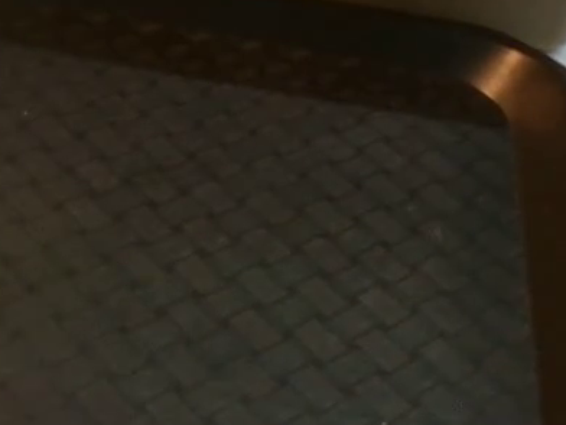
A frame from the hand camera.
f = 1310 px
[INFO] nearer item, the point at x=504, y=145 vs the point at x=119, y=323: The point at x=119, y=323.
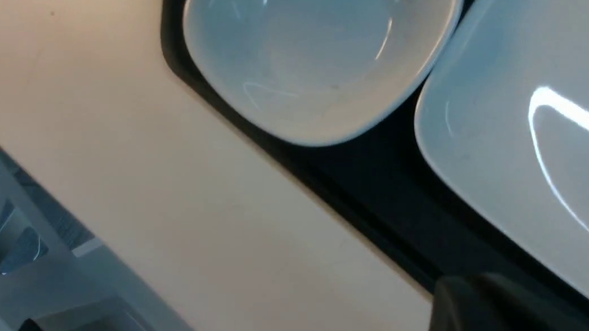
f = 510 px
[INFO] nearer item, the point at x=415, y=74 vs the point at x=200, y=259: The point at x=415, y=74.
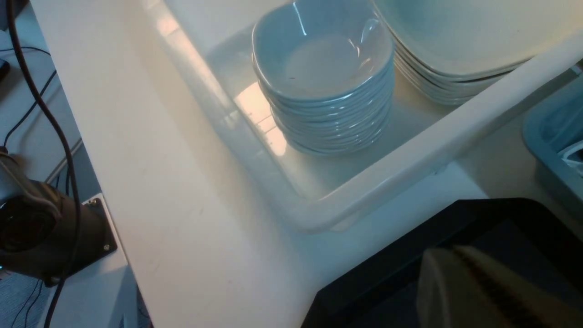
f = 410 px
[INFO] nearer item, the point at x=451, y=221 vs the point at x=136, y=84: The point at x=451, y=221.
